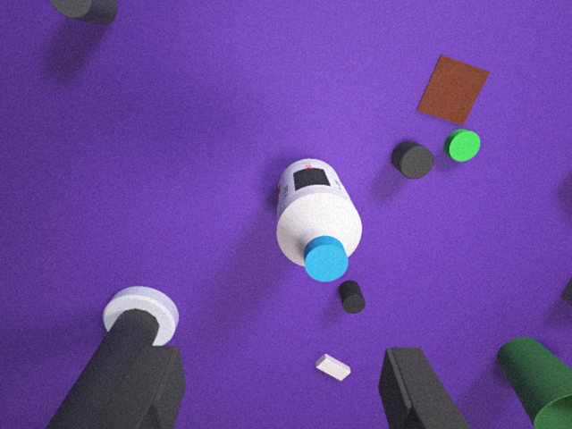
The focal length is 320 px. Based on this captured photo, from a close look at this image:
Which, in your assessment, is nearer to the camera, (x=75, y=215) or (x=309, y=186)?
(x=309, y=186)

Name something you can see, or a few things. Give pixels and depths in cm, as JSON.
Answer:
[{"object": "block", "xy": [332, 366], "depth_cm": 45.7}, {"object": "cylinder", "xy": [412, 159], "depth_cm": 31.4}, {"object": "tile", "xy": [452, 89], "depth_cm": 31.5}, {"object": "bottle", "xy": [316, 219], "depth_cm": 23.7}, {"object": "cap", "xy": [461, 145], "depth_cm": 32.6}, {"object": "cup", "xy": [538, 382], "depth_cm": 39.1}]

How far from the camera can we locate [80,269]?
39.5 centimetres

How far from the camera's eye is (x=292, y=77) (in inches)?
12.18

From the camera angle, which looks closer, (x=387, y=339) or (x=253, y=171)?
(x=253, y=171)

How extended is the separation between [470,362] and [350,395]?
18.4 centimetres

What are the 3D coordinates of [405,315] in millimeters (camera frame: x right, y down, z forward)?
(161, 136, 434)

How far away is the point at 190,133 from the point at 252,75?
3.37 inches

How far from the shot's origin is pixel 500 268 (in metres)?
0.405

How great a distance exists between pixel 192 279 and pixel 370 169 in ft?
0.831

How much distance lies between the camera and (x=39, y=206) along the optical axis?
0.360 m

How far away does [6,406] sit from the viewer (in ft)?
1.625

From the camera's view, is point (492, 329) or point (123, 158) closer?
point (123, 158)

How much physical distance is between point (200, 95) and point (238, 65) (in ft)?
0.153

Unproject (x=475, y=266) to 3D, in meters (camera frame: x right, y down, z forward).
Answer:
(0.239, 0.066, 0.403)

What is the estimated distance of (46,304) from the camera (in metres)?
0.416

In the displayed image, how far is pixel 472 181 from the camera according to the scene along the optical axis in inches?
14.03

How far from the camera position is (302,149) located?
33.9 cm
